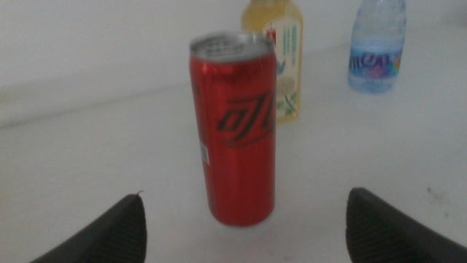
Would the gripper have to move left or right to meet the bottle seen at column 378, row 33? right
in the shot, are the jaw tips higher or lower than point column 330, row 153 Lower.
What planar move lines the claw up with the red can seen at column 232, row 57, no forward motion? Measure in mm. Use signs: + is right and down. -4, -44
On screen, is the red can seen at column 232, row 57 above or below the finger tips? Above.
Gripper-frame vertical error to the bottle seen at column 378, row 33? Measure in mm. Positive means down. -39
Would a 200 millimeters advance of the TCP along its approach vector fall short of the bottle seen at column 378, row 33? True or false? True.
